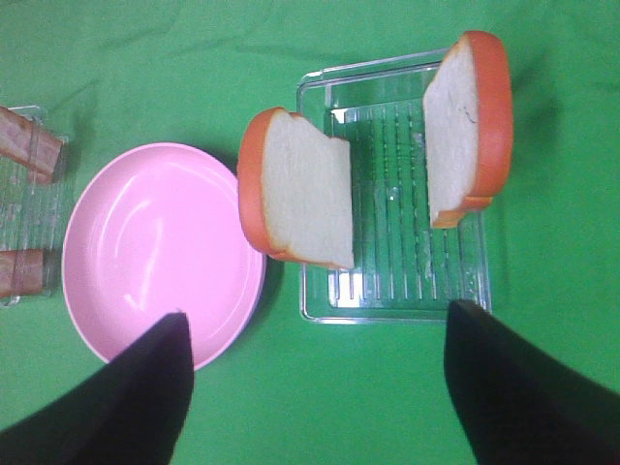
If the orange crust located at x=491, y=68 is the target, is a leftward correction in the camera view the wrong move?
Yes.
With respect to the orange crust, does a leftward slide of the gripper in the camera image move it away from it or toward it?
Away from it.
If the tray located at x=414, y=266 were pushed to the right in the image, would it end up nearer the photo's centre?
No.
With the camera held level facing south, which way from centre lies the tray located at x=414, y=266, west or east?
West.
